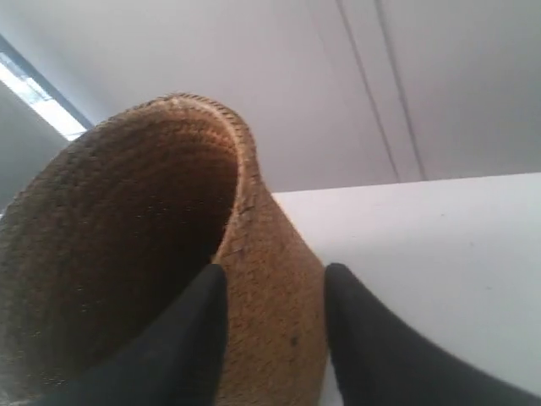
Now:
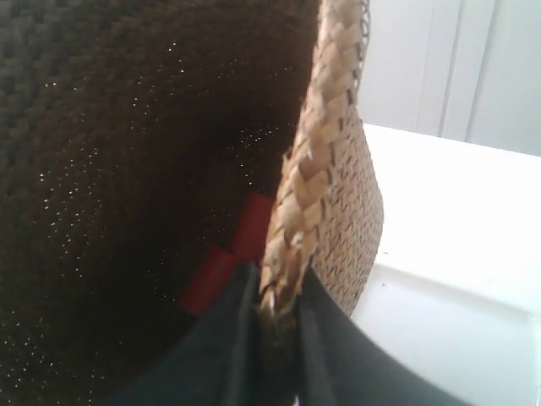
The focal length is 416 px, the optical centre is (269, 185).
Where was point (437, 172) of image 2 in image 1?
[363, 217]
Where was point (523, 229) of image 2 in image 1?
[479, 275]
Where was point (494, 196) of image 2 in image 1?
[433, 231]
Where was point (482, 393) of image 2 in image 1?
out of view
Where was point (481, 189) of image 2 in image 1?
[417, 225]
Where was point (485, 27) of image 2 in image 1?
out of view
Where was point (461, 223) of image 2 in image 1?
[406, 292]
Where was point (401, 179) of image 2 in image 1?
[325, 245]
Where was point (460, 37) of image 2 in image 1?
out of view
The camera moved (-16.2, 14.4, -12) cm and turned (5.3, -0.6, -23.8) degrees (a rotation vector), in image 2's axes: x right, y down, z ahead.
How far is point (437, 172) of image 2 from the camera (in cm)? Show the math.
In image 1: (363, 217)
Lens distortion: small
With the camera's turn undone = (363, 217) rotated by (-5.3, 0.6, 23.8) degrees = (340, 292)
Shift in y = 292 - 172 = 120 px
Pixels from centre = 292 - 185 = 107 px
Depth = (focal length * move down - pixels from centre * move ahead) / shift = (416 * 14.4 - 107 * (-12)) / 120 = (5990.4 - (-1284)) / 120 = 7274.4 / 120 = 60.6 cm
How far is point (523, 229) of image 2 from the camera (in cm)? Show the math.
In image 1: (479, 275)
Lens distortion: small
With the camera's turn undone = (479, 275) rotated by (-5.3, 0.6, 23.8) degrees = (427, 398)
Shift in y = 398 - 229 = 169 px
Pixels from centre = 398 - 185 = 213 px
Depth = (focal length * move down - pixels from centre * move ahead) / shift = (416 * 14.4 - 213 * (-12)) / 169 = (5990.4 - (-2556)) / 169 = 8546.4 / 169 = 50.6 cm
